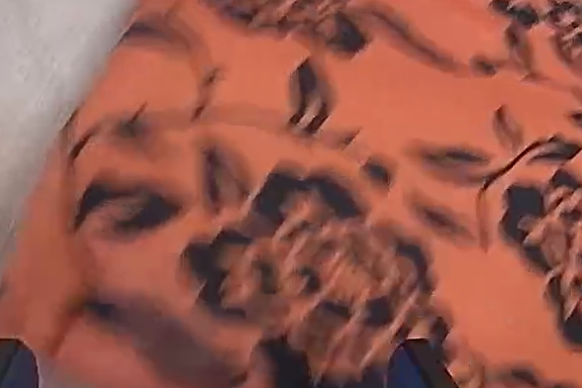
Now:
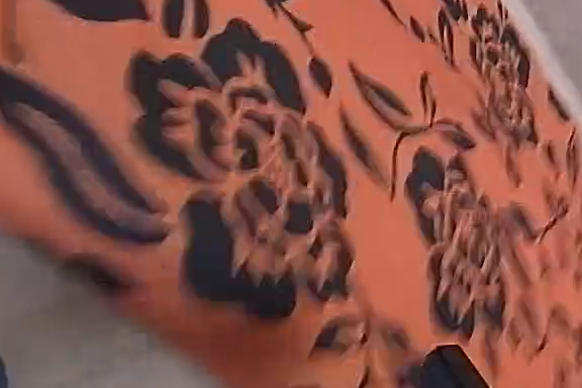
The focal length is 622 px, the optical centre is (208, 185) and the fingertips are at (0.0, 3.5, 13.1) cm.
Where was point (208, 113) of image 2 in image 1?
[263, 265]
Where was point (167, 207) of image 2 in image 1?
[240, 355]
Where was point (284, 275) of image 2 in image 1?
[368, 370]
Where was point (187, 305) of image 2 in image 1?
out of view
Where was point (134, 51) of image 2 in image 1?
[185, 242]
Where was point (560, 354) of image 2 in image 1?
out of view
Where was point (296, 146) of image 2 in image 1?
[364, 250]
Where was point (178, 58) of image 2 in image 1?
[224, 232]
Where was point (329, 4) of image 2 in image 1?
[373, 98]
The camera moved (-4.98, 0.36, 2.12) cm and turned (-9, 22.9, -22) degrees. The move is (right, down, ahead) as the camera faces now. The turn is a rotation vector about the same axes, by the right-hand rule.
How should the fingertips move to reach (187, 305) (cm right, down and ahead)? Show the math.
Same point in image 1: out of view, so can't triangulate
Depth by eye ≈ 13.1 cm
Right of the camera = (x − centre x) × depth / focal length = (187 − 208) × 13.1 / 622 = -0.4 cm
Down from the camera = (y − centre y) × depth / focal length = (305 − 185) × 13.1 / 622 = 2.5 cm
From the fingertips = (right, down, depth) − fingertips = (-0.4, 2.5, 13.1) − (0.0, 3.5, 13.1) = (-0.4, -1.0, 0.0) cm
Is that point where the fingertips would close? yes
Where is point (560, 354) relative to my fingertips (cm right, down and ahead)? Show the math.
Same point in image 1: out of view, so can't triangulate
Depth by eye ≈ 26.3 cm
Right of the camera ≈ 17.4 cm
Down from the camera ≈ 8.3 cm
From the fingertips = (right, down, depth) − fingertips = (17.4, 8.3, 26.3) − (0.0, 3.5, 13.1) = (17.4, 4.8, 13.2) cm
Is that point where the fingertips would close? no
